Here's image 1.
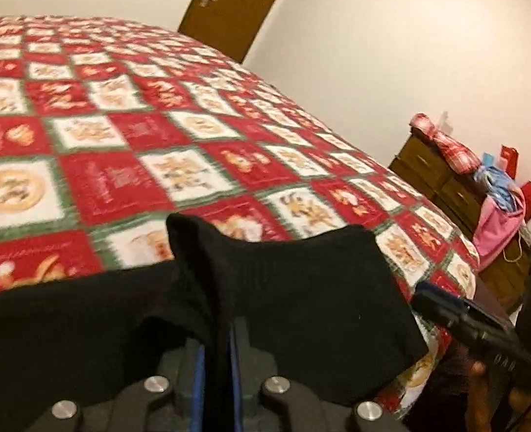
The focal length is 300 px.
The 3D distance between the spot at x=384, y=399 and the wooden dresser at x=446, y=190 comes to 1641 mm.
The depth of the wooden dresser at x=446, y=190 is 1510 mm.
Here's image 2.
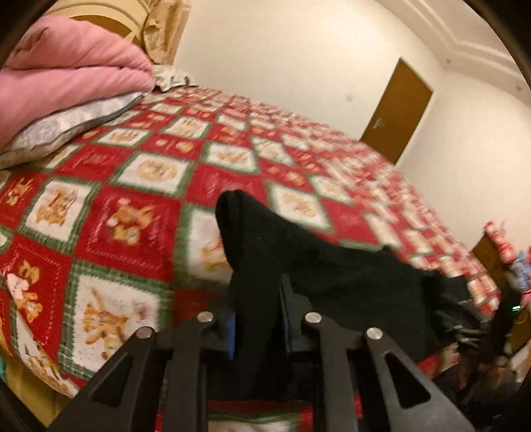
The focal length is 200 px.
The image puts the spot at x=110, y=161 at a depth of 206 mm.
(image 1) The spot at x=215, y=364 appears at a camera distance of 92 mm.
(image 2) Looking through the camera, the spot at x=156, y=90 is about 621 mm away.
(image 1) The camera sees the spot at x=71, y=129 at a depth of 258 mm.
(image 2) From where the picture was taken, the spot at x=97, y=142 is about 225 mm away.
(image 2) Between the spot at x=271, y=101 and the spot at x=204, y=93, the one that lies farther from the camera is the spot at x=271, y=101.
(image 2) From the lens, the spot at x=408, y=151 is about 2444 mm away.
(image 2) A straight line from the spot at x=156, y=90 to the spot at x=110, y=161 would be 674 mm long.
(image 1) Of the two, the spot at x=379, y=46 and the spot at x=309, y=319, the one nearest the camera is the spot at x=309, y=319.
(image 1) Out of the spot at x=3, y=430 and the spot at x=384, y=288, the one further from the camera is the spot at x=384, y=288.
